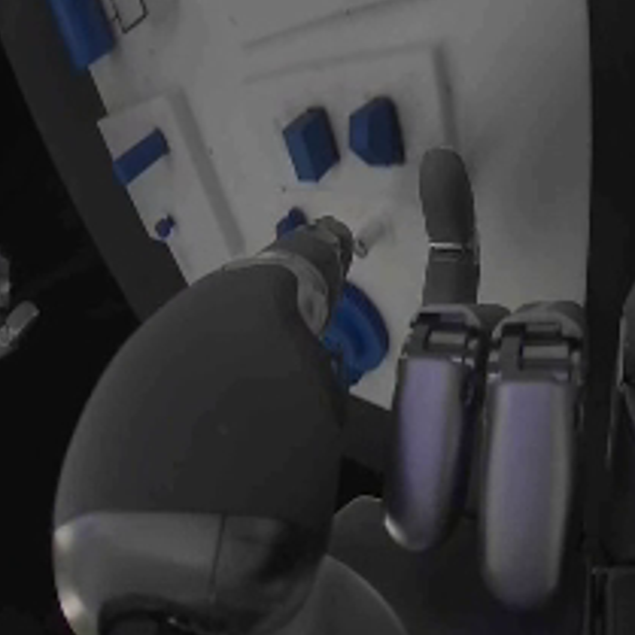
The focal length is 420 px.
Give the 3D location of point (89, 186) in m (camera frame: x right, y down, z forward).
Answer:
(-0.324, -0.139, 0.530)

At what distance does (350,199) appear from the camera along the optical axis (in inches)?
8.02

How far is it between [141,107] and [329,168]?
0.17 meters

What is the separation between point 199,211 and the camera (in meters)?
0.29

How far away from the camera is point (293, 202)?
0.24 meters

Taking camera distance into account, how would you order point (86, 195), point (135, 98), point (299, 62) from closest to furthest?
point (299, 62) < point (135, 98) < point (86, 195)

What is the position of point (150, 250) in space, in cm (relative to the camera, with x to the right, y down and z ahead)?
(-20.5, -6.2, 48.5)

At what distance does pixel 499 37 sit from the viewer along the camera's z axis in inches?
4.40

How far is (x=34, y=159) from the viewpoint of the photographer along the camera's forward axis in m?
1.22

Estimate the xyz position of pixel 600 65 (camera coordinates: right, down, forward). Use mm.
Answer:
(85, -61, 96)

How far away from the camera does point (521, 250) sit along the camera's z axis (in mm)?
153

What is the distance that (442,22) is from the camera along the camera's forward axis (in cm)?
12.1

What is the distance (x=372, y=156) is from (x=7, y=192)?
1.50 meters

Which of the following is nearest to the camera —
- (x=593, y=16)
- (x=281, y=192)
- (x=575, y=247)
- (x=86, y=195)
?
(x=593, y=16)

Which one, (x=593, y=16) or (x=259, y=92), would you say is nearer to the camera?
(x=593, y=16)

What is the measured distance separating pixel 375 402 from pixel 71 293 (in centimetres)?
146.3

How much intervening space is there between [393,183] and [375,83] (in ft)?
0.12

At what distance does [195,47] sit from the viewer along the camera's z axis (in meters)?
0.21

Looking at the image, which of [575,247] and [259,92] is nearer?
[575,247]

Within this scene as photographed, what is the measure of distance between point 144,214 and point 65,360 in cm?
133.2

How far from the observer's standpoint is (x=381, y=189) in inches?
6.94

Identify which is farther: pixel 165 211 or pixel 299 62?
pixel 165 211

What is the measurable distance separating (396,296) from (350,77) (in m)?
0.10
